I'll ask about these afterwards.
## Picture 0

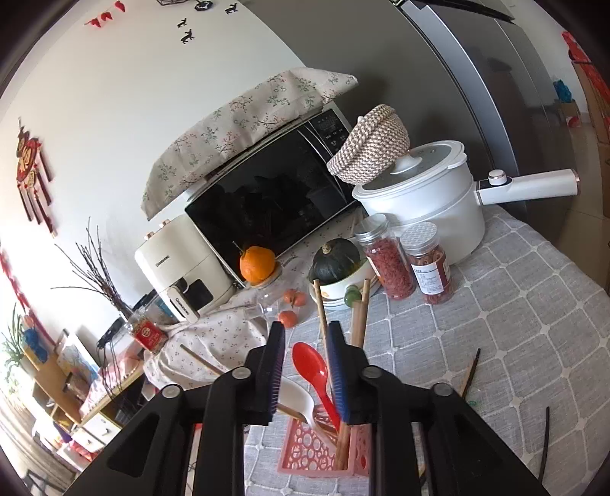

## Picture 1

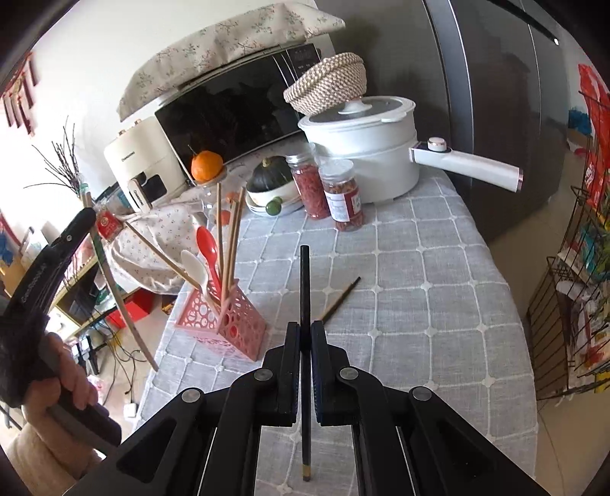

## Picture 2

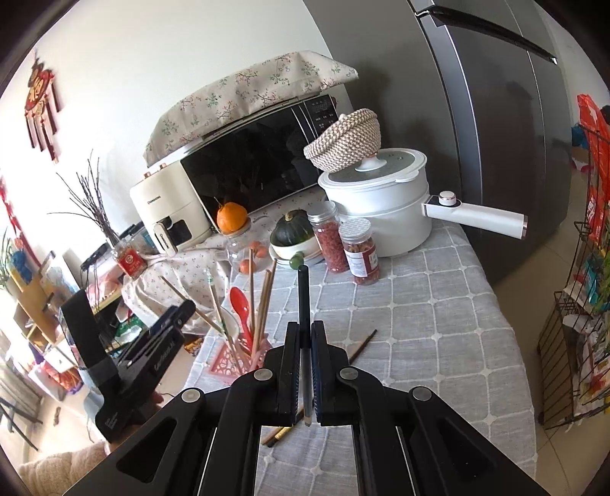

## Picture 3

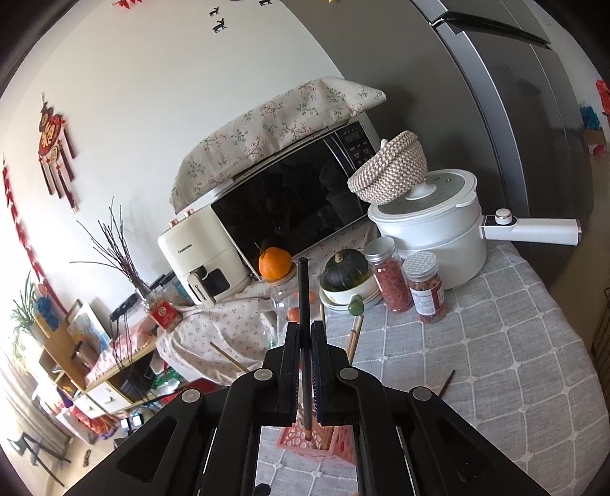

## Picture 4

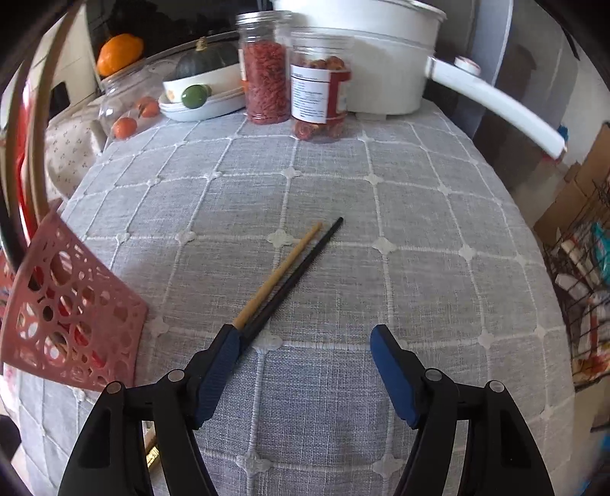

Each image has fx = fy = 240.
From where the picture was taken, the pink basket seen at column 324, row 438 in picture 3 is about 233 mm away.
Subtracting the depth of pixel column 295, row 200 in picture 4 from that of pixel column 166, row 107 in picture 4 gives 48 mm.
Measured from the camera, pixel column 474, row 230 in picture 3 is 330 mm away.
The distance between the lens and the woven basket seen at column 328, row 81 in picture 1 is 306 mm.
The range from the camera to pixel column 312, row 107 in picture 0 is 460 mm.
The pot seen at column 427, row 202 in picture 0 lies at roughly 304 mm from the camera.
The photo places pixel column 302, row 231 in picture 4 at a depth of 162 mm.
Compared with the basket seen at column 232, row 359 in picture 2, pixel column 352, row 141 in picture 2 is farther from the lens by 50 mm.
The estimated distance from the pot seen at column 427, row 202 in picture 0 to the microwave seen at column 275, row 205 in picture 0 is 355 mm.
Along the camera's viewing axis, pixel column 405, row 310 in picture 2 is 368 mm out.
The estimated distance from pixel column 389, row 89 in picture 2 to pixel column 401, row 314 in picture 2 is 611 mm.
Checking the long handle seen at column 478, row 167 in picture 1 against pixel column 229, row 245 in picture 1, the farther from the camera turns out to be the long handle seen at column 478, row 167 in picture 1.
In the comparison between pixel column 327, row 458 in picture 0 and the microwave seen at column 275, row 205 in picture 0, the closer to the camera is pixel column 327, row 458 in picture 0.
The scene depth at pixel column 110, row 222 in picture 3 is 764 mm.
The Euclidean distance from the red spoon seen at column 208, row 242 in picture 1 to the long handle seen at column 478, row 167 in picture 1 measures 412 mm.
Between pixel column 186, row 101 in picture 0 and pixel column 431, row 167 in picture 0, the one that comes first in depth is pixel column 431, row 167 in picture 0.
